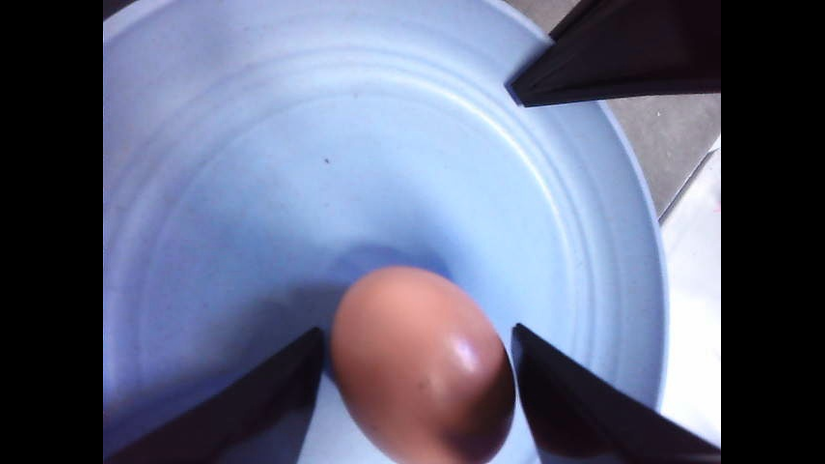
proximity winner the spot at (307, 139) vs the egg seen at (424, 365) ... The egg seen at (424, 365)
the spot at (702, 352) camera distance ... 0.300 meters
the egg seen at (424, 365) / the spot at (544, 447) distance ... 0.033 meters
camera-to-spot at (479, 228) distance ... 0.168 meters
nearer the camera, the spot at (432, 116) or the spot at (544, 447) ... The spot at (544, 447)
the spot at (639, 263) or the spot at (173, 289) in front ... The spot at (173, 289)
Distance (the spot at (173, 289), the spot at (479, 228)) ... 0.103 meters
